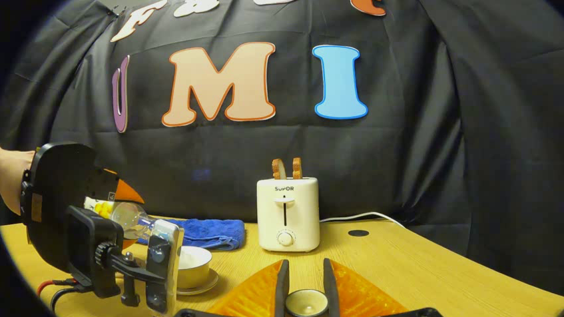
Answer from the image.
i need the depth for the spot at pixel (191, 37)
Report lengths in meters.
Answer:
0.675 metres
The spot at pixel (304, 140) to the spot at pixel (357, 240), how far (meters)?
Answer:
0.371 metres
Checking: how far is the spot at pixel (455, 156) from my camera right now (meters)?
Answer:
0.539 metres
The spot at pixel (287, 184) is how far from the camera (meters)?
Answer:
0.418 metres
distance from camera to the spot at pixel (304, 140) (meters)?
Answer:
0.662 metres
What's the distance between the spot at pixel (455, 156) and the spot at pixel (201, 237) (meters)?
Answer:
0.802 metres
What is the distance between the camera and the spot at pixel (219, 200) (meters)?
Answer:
0.685 metres
